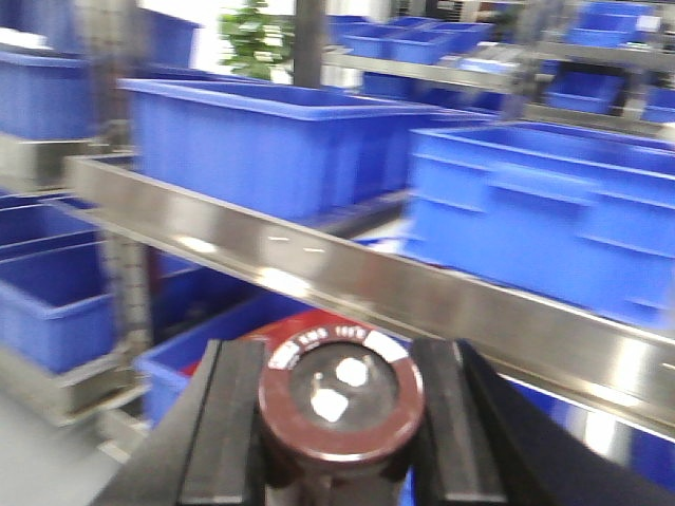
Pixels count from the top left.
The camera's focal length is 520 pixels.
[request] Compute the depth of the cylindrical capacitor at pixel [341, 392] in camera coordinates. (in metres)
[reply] About 0.10 m
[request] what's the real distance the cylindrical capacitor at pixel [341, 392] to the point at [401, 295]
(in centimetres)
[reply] About 54 cm
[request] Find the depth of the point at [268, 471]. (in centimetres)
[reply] About 10 cm
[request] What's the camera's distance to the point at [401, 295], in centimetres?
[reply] About 64 cm
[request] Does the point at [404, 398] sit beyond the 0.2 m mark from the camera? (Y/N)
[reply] N
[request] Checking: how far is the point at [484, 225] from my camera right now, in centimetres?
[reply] About 60 cm
